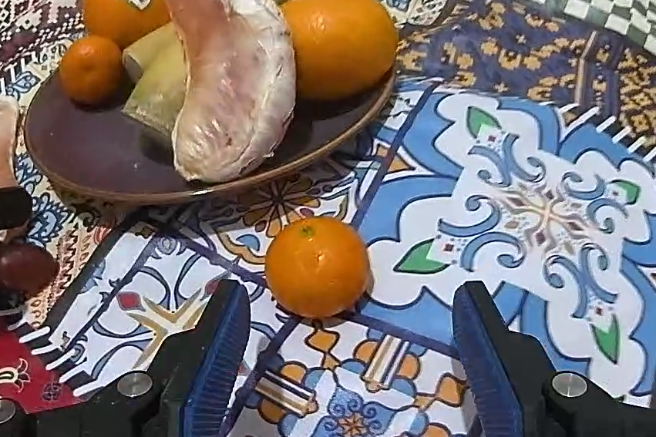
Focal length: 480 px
<question>Ignore everything else; how wide is the small tangerine? I need it in millimeters. Just the number.</question>
<answer>34</answer>
<question>For this image, determine the depth of the small tangerine. I need it in millimeters. Just the number.</question>
<answer>142</answer>
